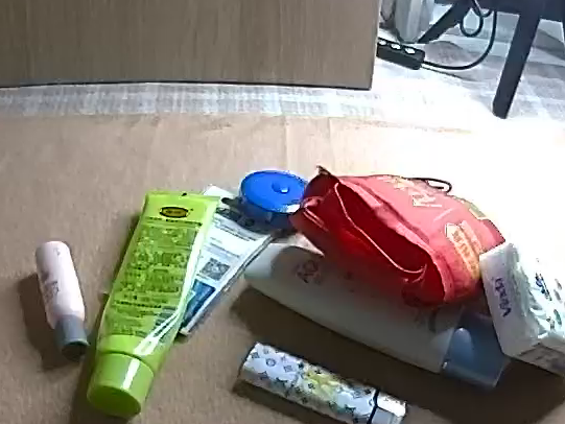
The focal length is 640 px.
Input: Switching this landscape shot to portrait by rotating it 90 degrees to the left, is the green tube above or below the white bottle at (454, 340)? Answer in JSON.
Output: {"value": "below"}
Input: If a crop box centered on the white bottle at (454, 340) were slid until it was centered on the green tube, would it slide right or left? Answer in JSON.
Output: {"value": "left"}
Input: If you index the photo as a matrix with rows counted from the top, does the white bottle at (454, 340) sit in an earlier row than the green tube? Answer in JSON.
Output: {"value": "no"}
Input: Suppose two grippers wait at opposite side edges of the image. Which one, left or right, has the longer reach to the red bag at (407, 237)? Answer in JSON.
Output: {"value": "left"}
